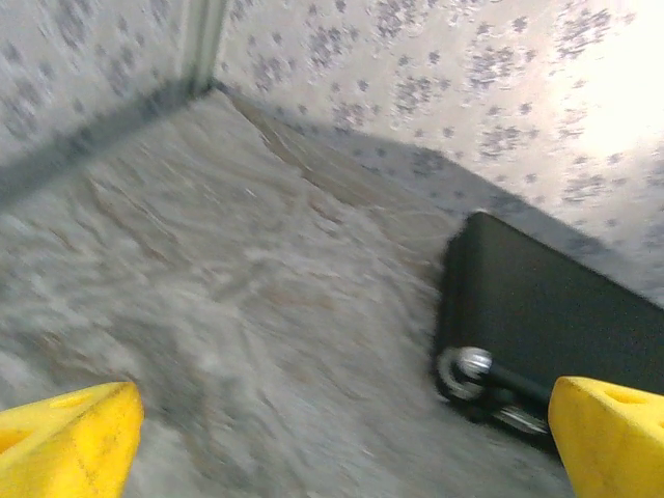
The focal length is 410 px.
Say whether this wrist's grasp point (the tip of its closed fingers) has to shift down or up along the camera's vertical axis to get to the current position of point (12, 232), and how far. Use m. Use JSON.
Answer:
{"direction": "up", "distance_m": 0.047}

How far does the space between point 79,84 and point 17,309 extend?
0.221 metres

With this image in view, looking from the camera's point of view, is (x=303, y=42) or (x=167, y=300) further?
(x=303, y=42)

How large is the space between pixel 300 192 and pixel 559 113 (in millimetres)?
297

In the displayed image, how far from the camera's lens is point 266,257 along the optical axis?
35.7 centimetres

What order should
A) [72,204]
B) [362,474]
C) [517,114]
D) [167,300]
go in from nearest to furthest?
[362,474] → [167,300] → [72,204] → [517,114]

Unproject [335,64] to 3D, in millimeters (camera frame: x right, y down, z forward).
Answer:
(-2, -220, 482)

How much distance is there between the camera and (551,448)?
1.051 feet

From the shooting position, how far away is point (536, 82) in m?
0.432

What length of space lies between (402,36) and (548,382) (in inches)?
14.64

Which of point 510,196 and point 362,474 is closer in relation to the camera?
point 362,474

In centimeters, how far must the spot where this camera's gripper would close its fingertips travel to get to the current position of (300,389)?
20.7

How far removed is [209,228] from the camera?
1.164ft

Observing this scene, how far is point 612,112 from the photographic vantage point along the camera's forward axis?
0.427 metres

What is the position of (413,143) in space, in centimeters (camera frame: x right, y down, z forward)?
(9.6, -13.3, 51.0)

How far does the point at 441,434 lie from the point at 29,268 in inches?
12.42

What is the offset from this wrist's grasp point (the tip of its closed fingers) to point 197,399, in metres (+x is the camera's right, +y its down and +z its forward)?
(-0.090, 0.060, 0.164)

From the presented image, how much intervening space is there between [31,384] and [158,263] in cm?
11.3

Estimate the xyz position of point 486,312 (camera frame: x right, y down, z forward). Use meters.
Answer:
(0.115, 0.049, 0.312)

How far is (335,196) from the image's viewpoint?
1.489 ft

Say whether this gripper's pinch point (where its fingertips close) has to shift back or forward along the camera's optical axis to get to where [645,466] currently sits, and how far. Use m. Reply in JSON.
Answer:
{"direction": "back", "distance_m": 0.027}

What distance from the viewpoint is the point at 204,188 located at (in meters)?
0.386

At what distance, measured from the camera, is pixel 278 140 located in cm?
48.4

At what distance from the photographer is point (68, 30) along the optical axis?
0.327 metres

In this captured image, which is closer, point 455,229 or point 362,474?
point 362,474

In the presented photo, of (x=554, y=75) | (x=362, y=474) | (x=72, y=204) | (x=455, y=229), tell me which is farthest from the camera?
(x=455, y=229)

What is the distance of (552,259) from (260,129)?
1.163ft
